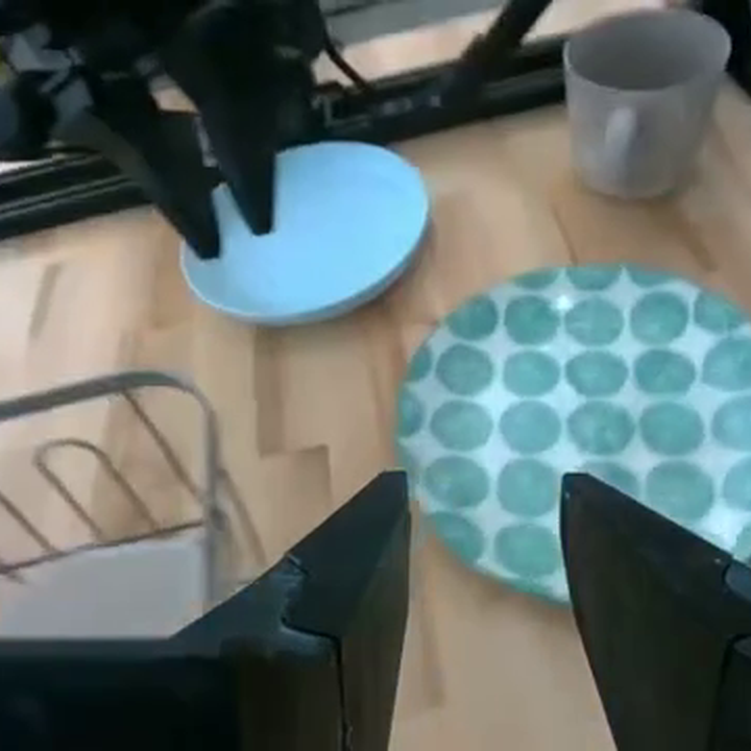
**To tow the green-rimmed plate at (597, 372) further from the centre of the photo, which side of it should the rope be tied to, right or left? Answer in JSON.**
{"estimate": "right"}

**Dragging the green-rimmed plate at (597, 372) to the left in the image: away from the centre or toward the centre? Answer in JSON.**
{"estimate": "toward the centre"}

